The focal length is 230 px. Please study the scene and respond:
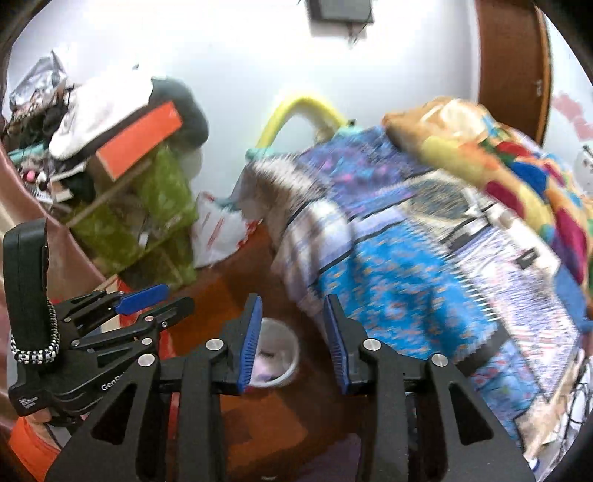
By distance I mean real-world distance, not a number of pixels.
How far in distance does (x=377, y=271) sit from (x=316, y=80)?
1153mm

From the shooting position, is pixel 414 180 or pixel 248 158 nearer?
pixel 414 180

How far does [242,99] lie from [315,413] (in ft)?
4.216

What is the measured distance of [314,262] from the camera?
0.397 metres

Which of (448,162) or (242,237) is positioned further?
(242,237)

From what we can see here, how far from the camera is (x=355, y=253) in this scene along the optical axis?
0.354 m

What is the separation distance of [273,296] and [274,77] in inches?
40.32

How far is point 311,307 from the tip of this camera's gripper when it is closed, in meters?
0.310

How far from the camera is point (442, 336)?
248mm

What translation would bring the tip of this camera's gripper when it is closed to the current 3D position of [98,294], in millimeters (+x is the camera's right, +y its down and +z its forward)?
(-175, 8, 22)

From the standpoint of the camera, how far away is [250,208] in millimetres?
687

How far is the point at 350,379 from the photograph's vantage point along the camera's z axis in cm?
6.4

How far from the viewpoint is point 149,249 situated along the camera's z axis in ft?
2.220

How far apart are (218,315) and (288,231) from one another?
573mm

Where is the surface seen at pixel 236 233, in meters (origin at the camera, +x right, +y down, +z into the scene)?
(-0.235, -0.053, 1.003)

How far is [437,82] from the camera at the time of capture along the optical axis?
4.299 ft

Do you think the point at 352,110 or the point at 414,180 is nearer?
the point at 414,180

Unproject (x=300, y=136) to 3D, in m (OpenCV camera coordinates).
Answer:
(0.064, -0.609, 1.181)

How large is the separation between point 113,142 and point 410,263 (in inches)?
25.61

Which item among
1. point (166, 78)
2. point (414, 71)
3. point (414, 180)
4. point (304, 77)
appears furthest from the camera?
point (414, 71)

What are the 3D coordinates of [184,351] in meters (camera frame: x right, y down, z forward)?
(-0.396, 0.399, 0.735)

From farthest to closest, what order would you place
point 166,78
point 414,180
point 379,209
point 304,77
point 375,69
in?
1. point 375,69
2. point 304,77
3. point 166,78
4. point 414,180
5. point 379,209

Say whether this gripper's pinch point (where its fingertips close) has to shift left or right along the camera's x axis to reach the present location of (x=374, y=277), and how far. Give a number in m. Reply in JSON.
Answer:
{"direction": "right", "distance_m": 0.127}

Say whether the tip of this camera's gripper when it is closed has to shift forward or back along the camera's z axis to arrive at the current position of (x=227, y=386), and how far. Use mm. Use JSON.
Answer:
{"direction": "back", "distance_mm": 65}

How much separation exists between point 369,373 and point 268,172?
0.494 m

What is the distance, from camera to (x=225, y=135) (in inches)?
39.10

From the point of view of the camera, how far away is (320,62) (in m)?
0.934
